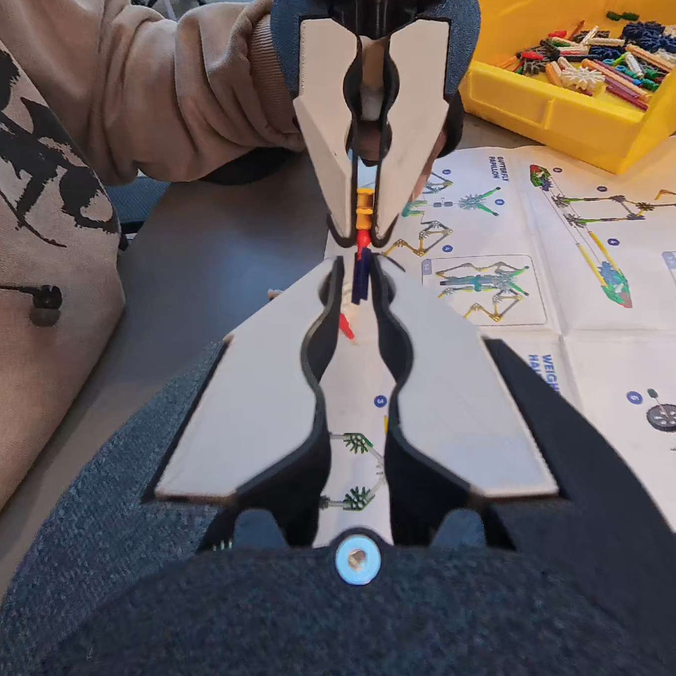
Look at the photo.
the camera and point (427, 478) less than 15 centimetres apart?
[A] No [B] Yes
B
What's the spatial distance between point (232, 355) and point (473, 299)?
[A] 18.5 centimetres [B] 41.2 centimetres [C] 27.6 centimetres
A
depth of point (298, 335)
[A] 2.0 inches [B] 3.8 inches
B
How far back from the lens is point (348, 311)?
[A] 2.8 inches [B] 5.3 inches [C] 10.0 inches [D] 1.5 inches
C
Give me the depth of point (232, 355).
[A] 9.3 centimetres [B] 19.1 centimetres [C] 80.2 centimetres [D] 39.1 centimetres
A
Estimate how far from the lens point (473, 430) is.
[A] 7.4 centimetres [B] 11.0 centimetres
A
